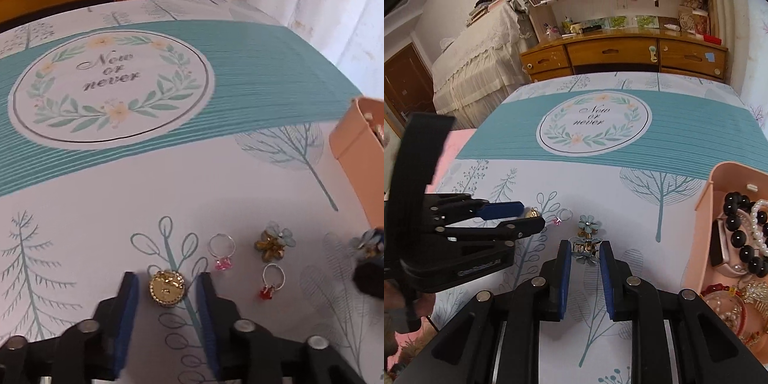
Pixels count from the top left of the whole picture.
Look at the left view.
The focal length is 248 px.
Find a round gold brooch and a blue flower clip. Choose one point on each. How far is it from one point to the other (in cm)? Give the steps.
Round gold brooch: at (166, 288), depth: about 12.5 cm
Blue flower clip: at (275, 241), depth: about 14.0 cm
Difference across the image: about 7.0 cm
Depth difference = 14.0 - 12.5 = 1.5 cm
Total distance = sqrt(difference across the image^2 + depth difference^2) = sqrt(7.0^2 + 1.5^2) = 7.2 cm
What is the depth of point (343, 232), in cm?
15.0
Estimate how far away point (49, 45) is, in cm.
23.3
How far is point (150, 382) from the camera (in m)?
0.106
